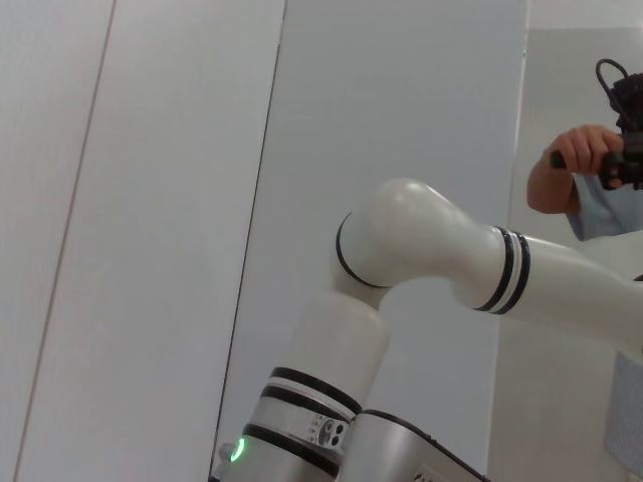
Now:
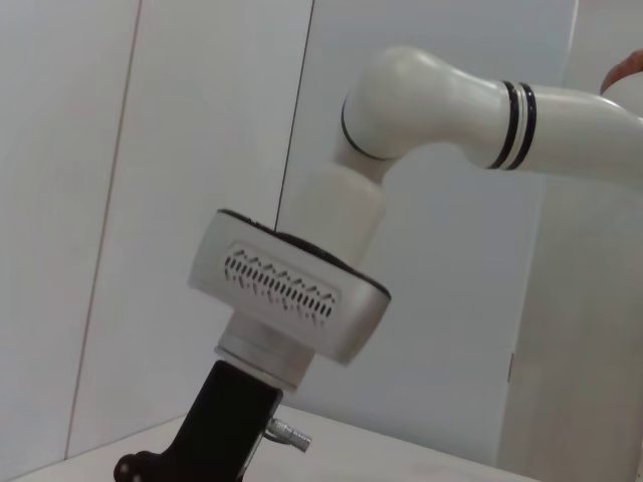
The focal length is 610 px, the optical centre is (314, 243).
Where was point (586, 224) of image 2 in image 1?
[544, 328]
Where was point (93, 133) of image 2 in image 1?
[32, 261]
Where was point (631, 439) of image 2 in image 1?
out of view
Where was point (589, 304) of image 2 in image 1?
[555, 411]
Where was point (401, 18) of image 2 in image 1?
[352, 138]
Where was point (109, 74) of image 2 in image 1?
[51, 200]
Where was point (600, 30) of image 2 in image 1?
[540, 143]
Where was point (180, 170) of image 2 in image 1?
[127, 293]
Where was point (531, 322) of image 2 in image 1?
[500, 432]
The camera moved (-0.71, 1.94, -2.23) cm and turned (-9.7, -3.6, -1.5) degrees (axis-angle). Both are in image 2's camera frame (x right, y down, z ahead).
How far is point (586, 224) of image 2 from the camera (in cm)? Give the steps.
Match in image 1: (544, 328)
Lens distortion: small
With the camera's turn undone = (544, 328) rotated by (9.7, 3.6, 1.5) degrees = (585, 232)
Shift in y = 232 − 224 = 8 px, too small to triangulate
Depth ≈ 175.4 cm
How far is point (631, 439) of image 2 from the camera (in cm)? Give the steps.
Match in image 1: out of view, so can't triangulate
Depth ≈ 170.5 cm
